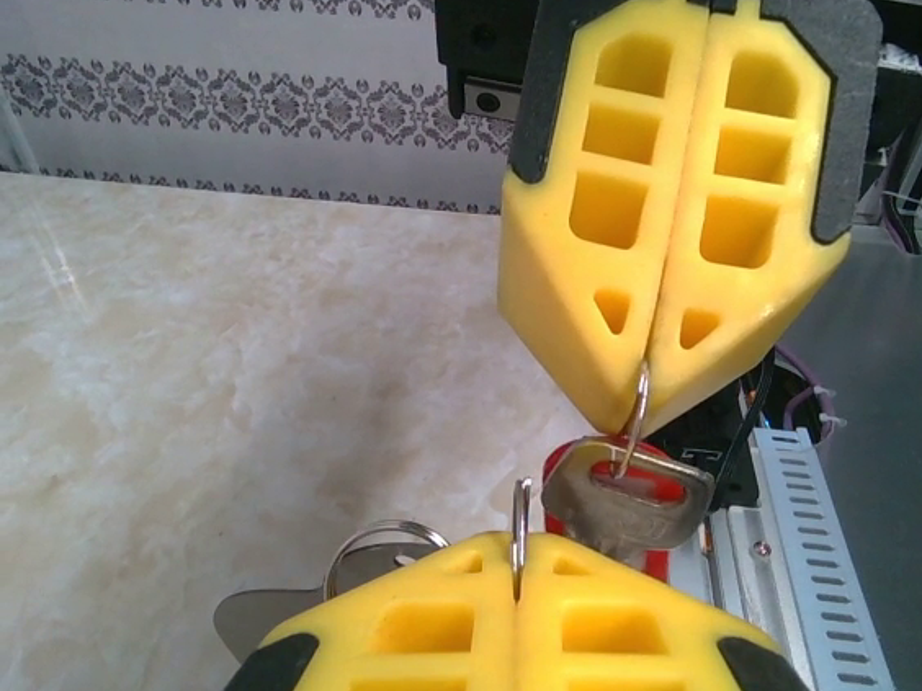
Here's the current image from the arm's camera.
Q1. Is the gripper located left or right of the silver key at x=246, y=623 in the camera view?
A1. right

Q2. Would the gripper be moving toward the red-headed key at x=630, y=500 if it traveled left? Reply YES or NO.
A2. NO

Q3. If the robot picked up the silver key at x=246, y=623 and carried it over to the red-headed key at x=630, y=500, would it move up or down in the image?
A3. up

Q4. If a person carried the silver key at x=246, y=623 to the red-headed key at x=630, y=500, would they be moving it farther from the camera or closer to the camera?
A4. closer

